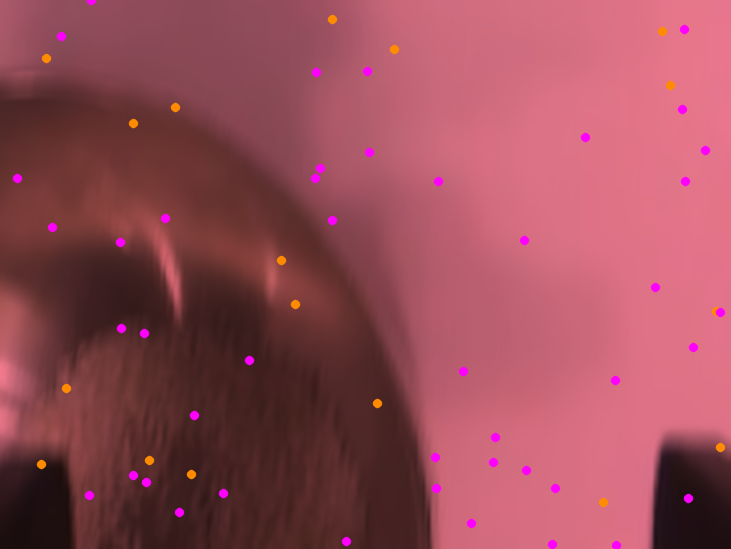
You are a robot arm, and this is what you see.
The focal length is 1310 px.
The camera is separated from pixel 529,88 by 14.1 inches.
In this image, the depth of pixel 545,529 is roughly 13.3 inches.
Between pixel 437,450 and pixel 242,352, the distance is 2.3 inches.
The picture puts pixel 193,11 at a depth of 15.5 inches.
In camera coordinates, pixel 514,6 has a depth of 14.3 inches.
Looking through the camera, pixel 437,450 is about 13.7 inches away.
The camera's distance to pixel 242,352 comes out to 13.8 inches.
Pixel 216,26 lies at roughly 15.4 inches from the camera.
